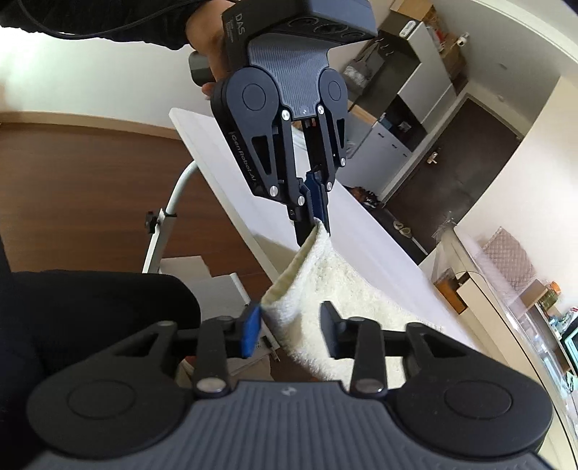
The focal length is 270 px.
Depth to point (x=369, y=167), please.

roughly 2721 mm

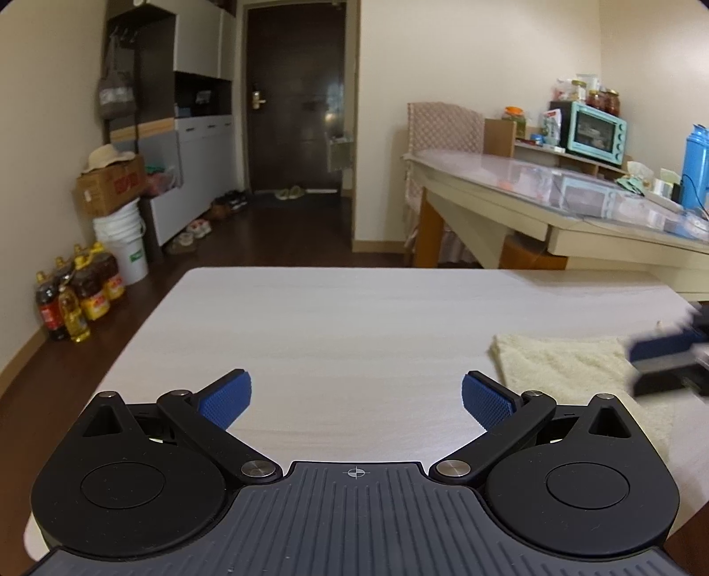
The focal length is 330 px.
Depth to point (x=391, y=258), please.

roughly 1933 mm

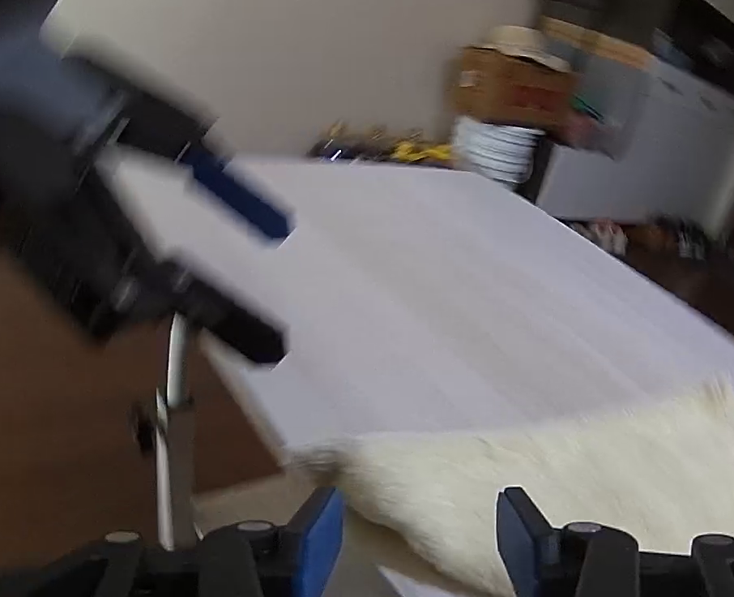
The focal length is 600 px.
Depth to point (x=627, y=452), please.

roughly 279 mm

